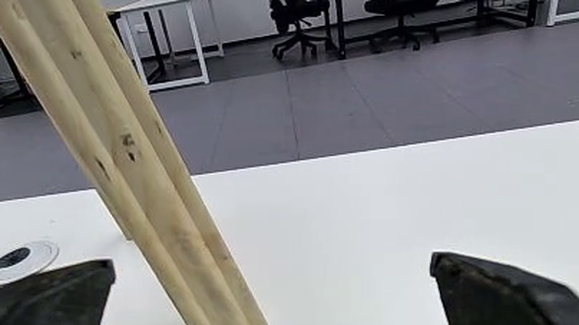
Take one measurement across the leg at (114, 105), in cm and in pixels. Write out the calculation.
Physical span ~ 3.6 cm
Edge pixels: (63, 135), (144, 89)
Apparent span = sqrt((144 - 63)**2 + (135 - 89)**2) = 93 px
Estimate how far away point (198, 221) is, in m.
0.199
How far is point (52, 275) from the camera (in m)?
0.082
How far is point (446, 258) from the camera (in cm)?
9.5
